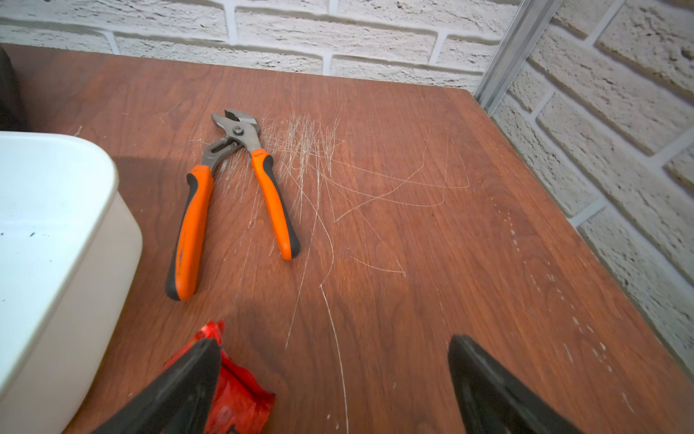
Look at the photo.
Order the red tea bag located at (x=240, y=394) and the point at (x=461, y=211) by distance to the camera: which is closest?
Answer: The red tea bag located at (x=240, y=394)
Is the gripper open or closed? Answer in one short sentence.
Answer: The gripper is open.
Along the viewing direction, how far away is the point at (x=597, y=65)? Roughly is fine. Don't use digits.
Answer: Eleven inches
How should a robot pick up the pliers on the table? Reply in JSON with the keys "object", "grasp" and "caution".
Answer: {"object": "pliers", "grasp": "Close the gripper around one of the handles, or near the pivot where the two handles meet.", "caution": "The handles may swing on the pivot when lifted, so grip firmly and lift slowly."}
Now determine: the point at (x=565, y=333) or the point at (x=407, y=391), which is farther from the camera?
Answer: The point at (x=565, y=333)
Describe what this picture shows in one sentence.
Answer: A gripper's two dark fingers reach over a scratched brown wooden surface holding a pair of pliers with orange and black handles, a shiny red packet and a white container, with white brick-patterned walls behind.
